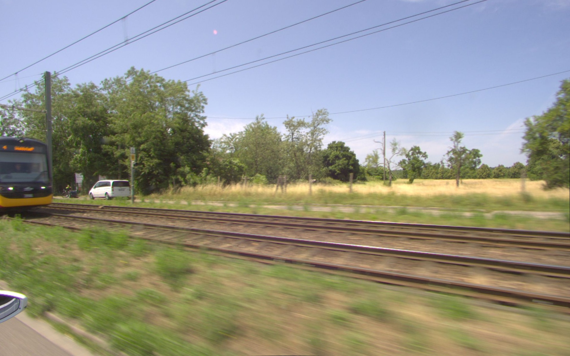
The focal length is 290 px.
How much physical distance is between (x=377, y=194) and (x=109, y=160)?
1226 inches

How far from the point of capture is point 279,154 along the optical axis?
51180 mm

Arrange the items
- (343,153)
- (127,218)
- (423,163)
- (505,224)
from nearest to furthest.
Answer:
(505,224), (127,218), (423,163), (343,153)

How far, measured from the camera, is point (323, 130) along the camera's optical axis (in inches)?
2131

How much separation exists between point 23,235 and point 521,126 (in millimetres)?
39517

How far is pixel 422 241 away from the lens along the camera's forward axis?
7.05m

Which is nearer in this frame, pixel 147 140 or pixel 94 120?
pixel 147 140

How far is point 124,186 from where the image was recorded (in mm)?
28463

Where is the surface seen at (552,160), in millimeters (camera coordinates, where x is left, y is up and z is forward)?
(-26767, 2171, 29154)

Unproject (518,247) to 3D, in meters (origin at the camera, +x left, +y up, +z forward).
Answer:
(-4.87, -1.29, 6.09)

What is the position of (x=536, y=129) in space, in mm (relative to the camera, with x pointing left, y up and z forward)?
(-24942, 5140, 28922)

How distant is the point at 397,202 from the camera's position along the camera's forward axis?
55.2ft

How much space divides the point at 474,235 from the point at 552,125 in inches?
1189

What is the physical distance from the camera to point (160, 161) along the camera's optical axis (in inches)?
1124

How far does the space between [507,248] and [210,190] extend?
2242 cm

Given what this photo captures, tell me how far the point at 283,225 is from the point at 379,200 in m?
10.4

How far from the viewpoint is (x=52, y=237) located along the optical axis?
6.41 m

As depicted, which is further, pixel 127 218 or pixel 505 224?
pixel 127 218

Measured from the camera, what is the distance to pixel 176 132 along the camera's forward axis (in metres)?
33.1

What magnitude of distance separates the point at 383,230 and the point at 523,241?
3.22 m

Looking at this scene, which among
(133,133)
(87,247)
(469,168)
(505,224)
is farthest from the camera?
(469,168)

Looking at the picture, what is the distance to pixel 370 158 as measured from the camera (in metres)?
38.6

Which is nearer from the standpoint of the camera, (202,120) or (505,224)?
(505,224)
